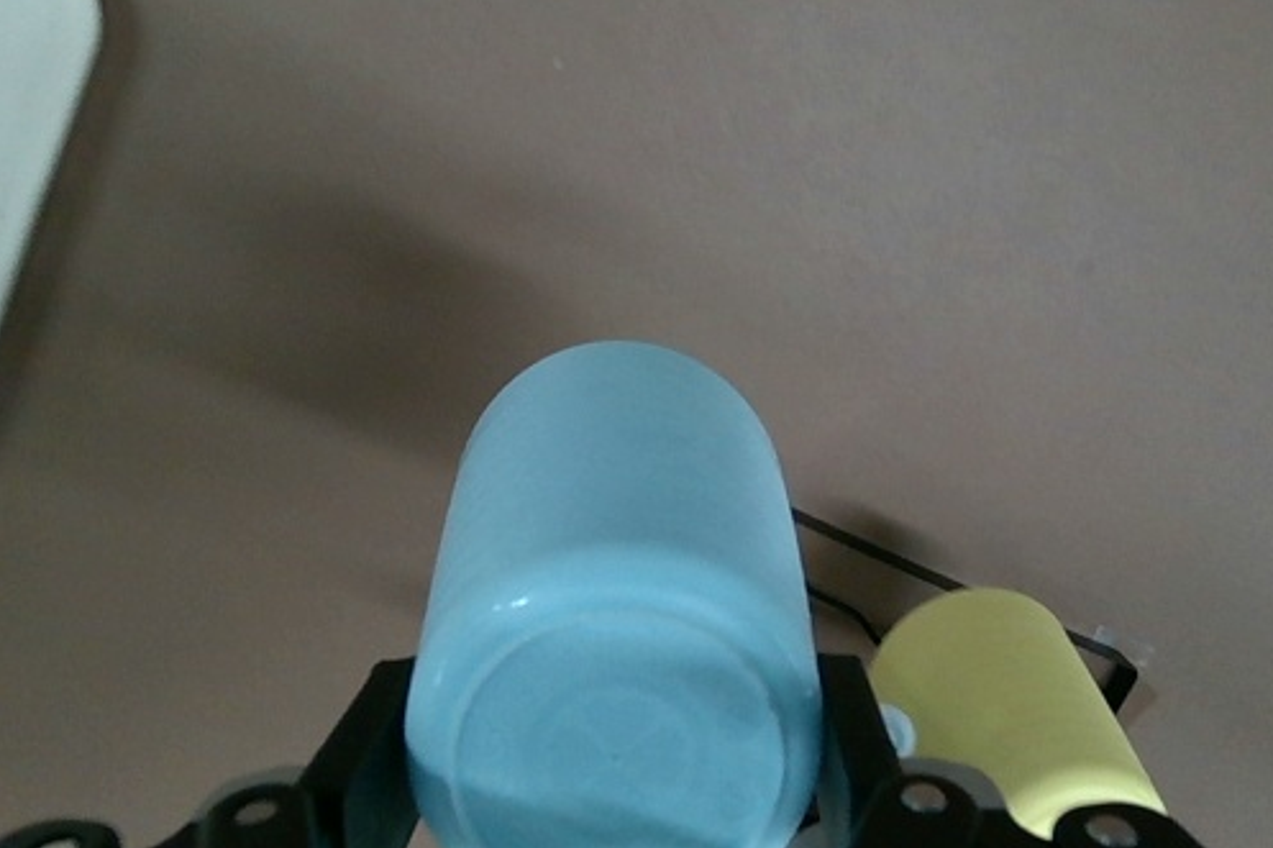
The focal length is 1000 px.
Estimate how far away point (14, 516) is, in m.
0.375
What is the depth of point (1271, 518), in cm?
44.1
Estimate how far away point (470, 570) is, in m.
0.136
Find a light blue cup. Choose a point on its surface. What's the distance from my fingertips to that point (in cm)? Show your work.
Where the fingertips would meet: at (621, 701), depth ~ 16.4 cm
Light blue cup: at (610, 731), depth ~ 12.6 cm
Forward = object depth - fingertip depth = 12.6 - 16.4 = -3.8 cm
Right of the fingertips ~ 0.1 cm
Down from the fingertips ~ -1.1 cm
Total distance = sqrt(forward**2 + right**2 + down**2) = sqrt((-3.8)**2 + 0.1**2 + (-1.1)**2) = 4.0 cm
